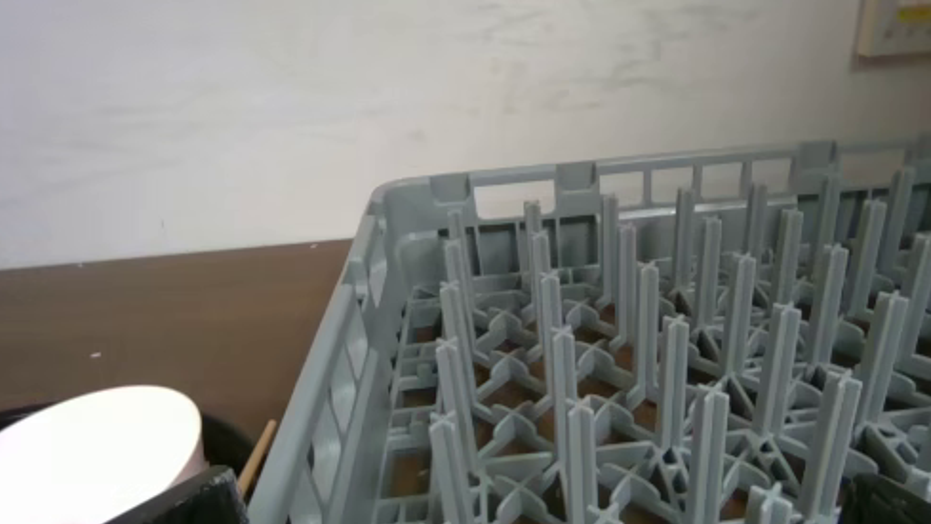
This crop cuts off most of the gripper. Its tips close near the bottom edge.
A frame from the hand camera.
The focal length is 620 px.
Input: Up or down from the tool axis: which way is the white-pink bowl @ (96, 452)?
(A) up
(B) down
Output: B
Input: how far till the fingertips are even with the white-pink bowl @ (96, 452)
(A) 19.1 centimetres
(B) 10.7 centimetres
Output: A
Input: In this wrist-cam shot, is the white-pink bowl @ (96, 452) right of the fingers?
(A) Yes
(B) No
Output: B
